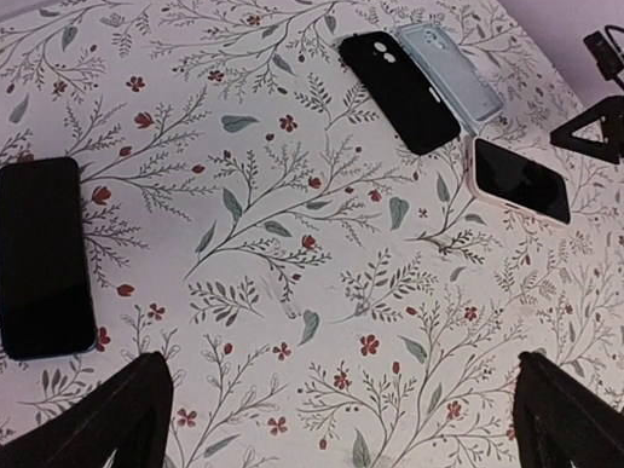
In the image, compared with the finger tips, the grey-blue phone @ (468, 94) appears higher.
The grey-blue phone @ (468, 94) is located 0.435 m from the end effector's fingertips.
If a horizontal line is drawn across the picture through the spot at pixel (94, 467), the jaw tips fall above it.
